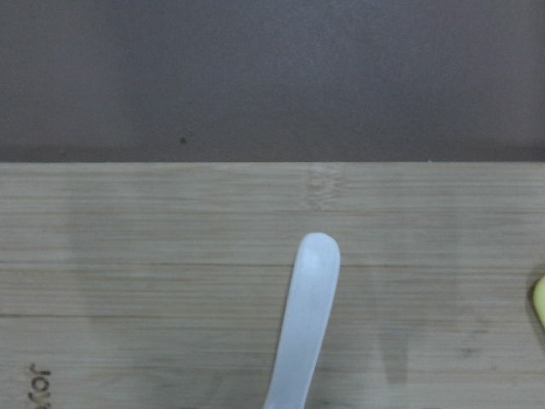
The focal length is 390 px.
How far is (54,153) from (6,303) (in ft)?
0.220

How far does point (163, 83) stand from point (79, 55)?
0.039m

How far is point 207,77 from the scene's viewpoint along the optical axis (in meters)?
0.171

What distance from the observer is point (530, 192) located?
15.8cm

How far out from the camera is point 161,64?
171 mm

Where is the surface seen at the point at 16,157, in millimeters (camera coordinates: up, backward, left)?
(21, -175, 115)

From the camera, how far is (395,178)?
0.158 m

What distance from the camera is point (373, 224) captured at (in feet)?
0.525

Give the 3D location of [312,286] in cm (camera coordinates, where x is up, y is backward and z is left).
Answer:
(-3.3, -15.8, -1.5)

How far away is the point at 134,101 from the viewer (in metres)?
0.172

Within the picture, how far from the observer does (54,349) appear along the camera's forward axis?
16.8 centimetres

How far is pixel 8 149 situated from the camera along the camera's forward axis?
175mm

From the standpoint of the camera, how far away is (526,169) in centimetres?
15.7

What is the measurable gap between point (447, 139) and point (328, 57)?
6.3 centimetres

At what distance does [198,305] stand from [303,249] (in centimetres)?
5.0

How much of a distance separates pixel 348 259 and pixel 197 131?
0.278ft

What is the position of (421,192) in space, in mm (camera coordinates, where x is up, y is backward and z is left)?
(4, -159, -59)

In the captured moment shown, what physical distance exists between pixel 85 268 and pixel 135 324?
0.031 meters
